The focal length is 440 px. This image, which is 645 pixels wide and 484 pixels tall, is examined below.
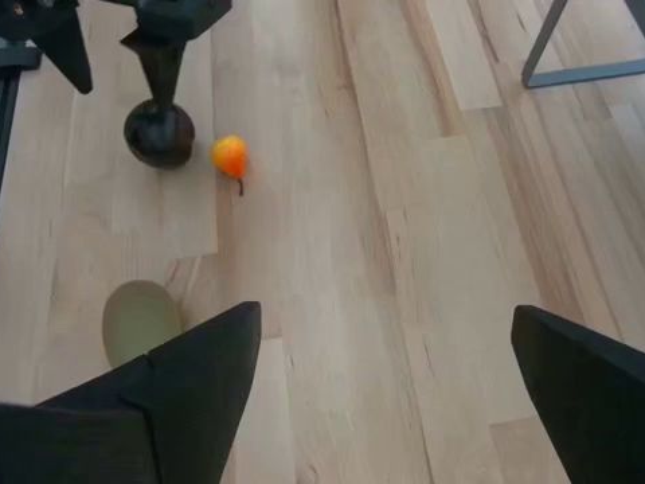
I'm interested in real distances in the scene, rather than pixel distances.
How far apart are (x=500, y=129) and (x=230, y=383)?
37.9 cm

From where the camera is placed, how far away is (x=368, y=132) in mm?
402

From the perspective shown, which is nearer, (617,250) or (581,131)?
(617,250)

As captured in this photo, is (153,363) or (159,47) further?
(159,47)

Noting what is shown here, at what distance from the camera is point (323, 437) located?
0.306 metres

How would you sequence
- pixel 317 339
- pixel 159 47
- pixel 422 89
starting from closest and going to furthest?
pixel 159 47 → pixel 317 339 → pixel 422 89

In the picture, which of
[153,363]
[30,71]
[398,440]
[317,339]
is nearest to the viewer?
[153,363]

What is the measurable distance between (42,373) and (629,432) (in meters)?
0.389

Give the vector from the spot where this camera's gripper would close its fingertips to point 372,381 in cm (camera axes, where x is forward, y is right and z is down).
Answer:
(20.9, 1.9, 8.3)

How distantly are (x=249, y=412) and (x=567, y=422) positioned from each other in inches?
10.62

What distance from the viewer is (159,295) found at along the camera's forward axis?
32.7 cm

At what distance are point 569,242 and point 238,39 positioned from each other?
1.244ft

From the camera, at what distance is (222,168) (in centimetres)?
38.2

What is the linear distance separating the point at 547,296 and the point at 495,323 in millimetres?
48

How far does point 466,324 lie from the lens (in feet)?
1.069

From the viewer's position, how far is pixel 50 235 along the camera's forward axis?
392 mm

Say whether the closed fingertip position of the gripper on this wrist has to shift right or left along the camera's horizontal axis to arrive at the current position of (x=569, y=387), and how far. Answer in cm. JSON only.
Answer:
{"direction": "right", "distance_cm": 3.1}

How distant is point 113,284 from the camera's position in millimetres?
368

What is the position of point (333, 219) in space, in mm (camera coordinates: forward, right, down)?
(371, 10, -19)

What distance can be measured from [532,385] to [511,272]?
0.263 metres

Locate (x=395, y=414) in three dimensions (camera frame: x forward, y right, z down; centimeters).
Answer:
(30.7, 5.3, 12.4)

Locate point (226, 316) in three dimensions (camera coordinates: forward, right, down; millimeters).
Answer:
(94, -20, 16)

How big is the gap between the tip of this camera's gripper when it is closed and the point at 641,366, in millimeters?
52

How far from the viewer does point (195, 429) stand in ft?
0.230

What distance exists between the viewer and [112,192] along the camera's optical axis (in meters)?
0.403

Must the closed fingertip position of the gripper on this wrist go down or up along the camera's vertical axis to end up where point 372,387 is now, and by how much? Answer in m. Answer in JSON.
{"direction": "down", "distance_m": 0.087}

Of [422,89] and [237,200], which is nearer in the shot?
[237,200]
